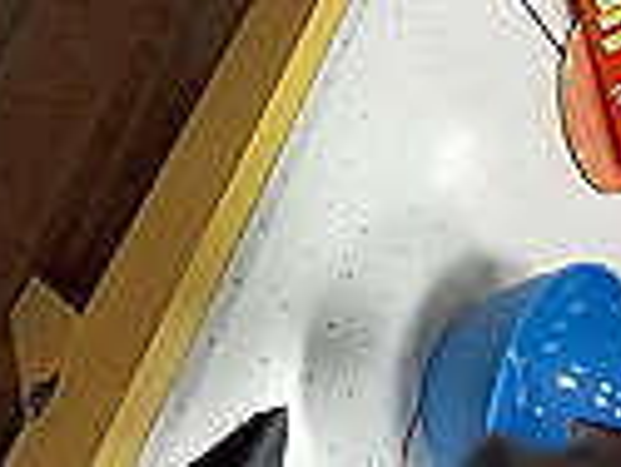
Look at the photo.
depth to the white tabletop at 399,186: 24 centimeters
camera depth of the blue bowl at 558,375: 27 centimeters
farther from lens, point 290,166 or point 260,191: point 290,166
